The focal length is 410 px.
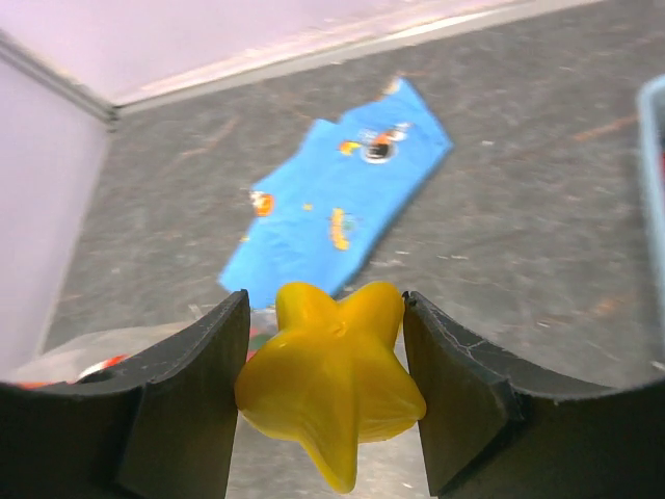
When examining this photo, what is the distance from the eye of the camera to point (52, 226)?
0.801 m

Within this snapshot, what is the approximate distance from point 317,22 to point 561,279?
0.478 metres

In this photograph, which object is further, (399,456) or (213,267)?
(213,267)

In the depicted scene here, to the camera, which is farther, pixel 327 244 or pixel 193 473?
pixel 327 244

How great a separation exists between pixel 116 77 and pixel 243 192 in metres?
0.434

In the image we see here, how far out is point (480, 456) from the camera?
0.073 m

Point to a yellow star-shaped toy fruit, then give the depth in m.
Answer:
(330, 376), 0.106 m

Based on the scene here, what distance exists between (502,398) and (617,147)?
0.414 meters

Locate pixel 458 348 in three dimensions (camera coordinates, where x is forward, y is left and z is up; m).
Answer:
(0.092, -0.029, -0.022)

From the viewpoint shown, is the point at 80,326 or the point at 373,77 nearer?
the point at 373,77

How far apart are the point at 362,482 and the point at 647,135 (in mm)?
383

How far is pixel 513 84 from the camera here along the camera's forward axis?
445mm

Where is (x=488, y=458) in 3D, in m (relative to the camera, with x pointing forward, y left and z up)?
(0.070, -0.027, -0.036)

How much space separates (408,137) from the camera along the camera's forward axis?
18.66 inches

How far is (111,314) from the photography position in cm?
64.6

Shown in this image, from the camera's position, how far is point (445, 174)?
0.450m

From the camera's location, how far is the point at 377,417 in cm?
10.8

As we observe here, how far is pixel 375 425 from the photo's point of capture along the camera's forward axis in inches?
4.28
